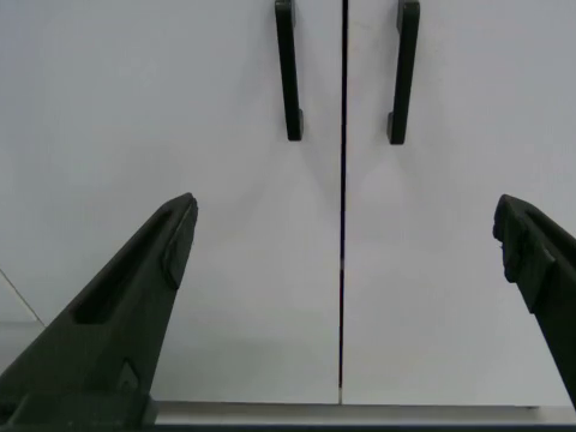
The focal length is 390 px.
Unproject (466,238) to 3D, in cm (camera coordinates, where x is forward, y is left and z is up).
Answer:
(37.3, -17.5, -2.2)

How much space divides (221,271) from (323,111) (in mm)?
209

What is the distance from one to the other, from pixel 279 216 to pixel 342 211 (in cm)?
6.1

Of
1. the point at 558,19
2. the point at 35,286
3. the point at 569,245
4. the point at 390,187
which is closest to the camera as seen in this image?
the point at 569,245

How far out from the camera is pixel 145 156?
0.351 meters

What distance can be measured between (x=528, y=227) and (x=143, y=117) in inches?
11.92

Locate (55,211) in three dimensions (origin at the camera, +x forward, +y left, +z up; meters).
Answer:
(0.395, 0.221, 0.004)

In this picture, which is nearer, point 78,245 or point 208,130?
point 208,130

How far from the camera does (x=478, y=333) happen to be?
1.522 ft

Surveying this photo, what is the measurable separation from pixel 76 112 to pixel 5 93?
52 millimetres

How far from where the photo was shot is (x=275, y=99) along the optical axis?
31.2 cm

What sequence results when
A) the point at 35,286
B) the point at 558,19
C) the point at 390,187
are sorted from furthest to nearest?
1. the point at 35,286
2. the point at 390,187
3. the point at 558,19

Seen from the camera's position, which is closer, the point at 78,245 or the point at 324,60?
the point at 324,60

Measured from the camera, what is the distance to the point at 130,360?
8.2 centimetres

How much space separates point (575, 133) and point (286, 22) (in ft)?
0.819

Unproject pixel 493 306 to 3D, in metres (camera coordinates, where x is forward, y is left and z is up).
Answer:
(0.432, -0.235, -0.104)

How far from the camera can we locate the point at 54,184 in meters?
0.376

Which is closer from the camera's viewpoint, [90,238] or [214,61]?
[214,61]

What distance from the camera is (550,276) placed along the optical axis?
9.2 centimetres

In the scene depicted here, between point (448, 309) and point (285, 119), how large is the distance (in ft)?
0.951

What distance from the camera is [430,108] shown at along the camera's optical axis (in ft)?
1.002

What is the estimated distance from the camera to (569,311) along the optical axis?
84 millimetres

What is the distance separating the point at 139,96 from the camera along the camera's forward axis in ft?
1.048
